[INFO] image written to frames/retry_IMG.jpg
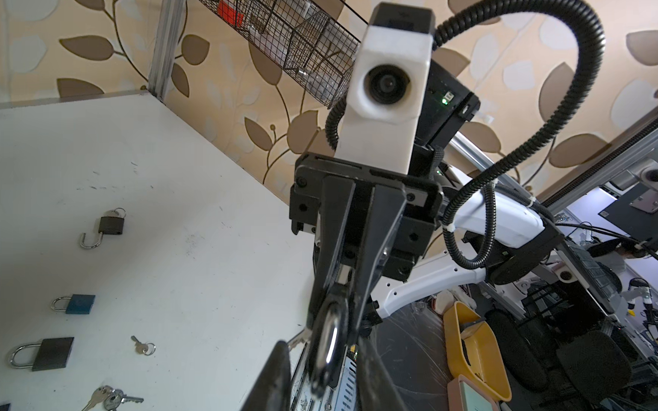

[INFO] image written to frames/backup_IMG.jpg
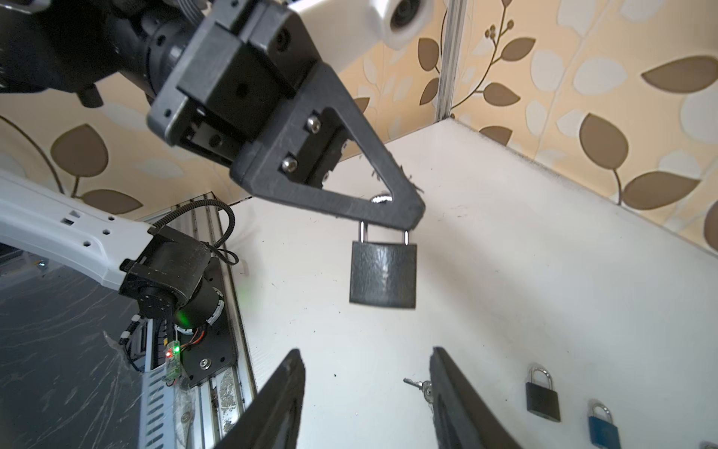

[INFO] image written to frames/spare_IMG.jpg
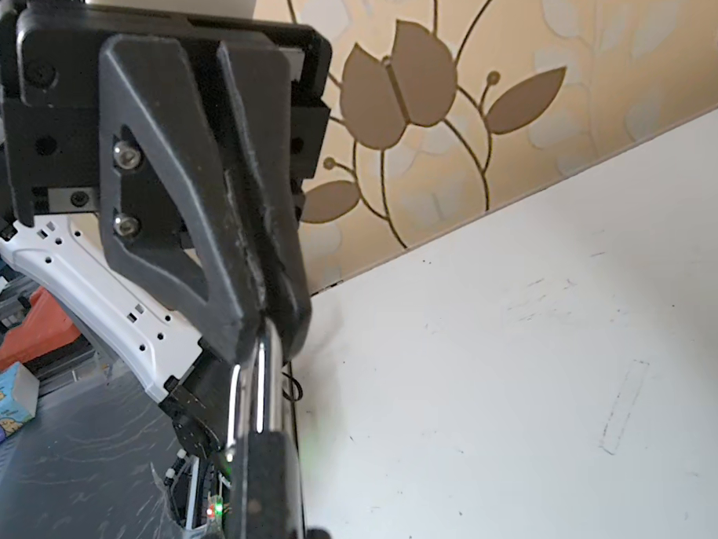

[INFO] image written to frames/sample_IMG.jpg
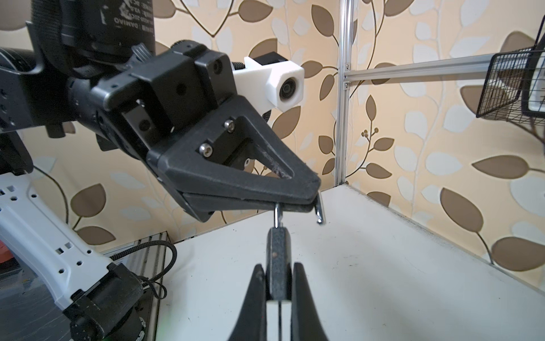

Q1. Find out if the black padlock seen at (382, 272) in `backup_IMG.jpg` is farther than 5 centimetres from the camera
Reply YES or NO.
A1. YES

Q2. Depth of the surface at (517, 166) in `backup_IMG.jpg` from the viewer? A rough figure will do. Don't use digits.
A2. Sixty-one centimetres

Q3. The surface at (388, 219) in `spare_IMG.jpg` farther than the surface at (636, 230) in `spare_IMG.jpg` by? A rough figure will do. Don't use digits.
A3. Eighteen centimetres

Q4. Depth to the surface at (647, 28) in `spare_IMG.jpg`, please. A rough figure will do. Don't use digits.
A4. Seventy-three centimetres

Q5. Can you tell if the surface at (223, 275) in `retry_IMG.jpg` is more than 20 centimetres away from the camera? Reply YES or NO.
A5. YES

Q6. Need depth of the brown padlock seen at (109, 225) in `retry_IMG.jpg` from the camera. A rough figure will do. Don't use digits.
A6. Forty-two centimetres

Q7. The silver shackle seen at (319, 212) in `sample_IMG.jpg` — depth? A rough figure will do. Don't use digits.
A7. Ten centimetres

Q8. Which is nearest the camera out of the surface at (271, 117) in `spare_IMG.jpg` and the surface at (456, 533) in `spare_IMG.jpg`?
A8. The surface at (271, 117) in `spare_IMG.jpg`

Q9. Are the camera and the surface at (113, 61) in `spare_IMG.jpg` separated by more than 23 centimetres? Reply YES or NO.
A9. NO

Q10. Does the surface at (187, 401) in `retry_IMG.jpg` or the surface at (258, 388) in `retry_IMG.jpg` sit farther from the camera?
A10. The surface at (187, 401) in `retry_IMG.jpg`

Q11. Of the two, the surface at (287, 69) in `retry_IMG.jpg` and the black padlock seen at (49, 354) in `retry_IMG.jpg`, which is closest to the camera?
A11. The black padlock seen at (49, 354) in `retry_IMG.jpg`

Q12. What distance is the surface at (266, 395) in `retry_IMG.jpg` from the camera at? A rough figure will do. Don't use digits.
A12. Seven centimetres

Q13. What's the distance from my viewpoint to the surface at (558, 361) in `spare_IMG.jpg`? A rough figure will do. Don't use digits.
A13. Fifty-three centimetres

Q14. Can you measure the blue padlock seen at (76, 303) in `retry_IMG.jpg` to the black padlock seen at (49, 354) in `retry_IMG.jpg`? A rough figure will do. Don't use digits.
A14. Six centimetres

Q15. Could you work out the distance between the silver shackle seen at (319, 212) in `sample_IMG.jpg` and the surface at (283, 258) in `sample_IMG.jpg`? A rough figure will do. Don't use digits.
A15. Three centimetres

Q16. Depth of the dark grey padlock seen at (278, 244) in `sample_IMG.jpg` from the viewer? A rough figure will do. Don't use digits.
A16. Nine centimetres

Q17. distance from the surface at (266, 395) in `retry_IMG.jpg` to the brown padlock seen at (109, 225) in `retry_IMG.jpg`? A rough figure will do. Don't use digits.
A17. Fifty-one centimetres

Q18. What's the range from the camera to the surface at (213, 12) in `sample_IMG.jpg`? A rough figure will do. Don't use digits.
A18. Fifty-three centimetres

